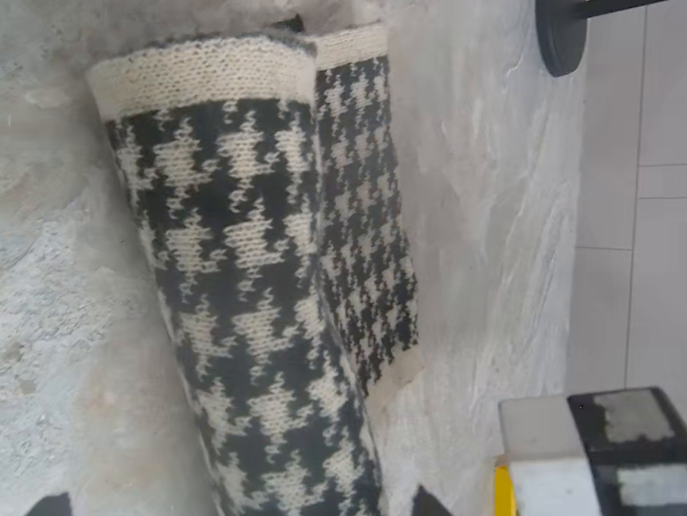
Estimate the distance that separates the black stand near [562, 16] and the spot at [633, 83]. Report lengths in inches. roughly 9.9 inches
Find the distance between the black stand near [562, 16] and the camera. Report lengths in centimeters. I'd estimate 56.0 centimeters.
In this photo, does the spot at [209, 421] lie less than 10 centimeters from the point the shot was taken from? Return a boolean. false
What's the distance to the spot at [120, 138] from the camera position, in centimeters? 16.2 centimeters.
